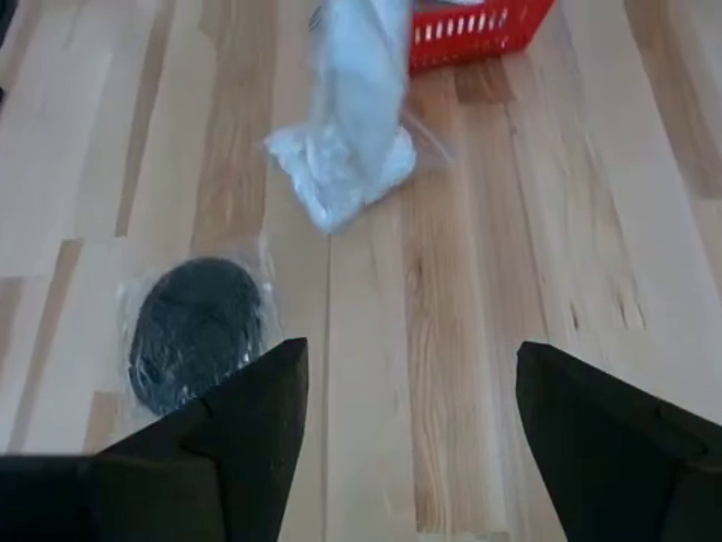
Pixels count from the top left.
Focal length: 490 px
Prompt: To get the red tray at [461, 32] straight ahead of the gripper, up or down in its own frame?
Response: up

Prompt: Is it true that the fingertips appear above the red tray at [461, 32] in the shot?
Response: No.

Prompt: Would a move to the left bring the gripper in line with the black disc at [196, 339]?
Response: Yes.

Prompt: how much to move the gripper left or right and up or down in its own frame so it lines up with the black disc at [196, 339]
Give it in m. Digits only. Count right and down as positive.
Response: (-0.106, 0.076)

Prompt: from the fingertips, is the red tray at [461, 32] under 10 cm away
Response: No.

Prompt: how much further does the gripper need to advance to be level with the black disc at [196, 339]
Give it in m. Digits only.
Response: 0.149

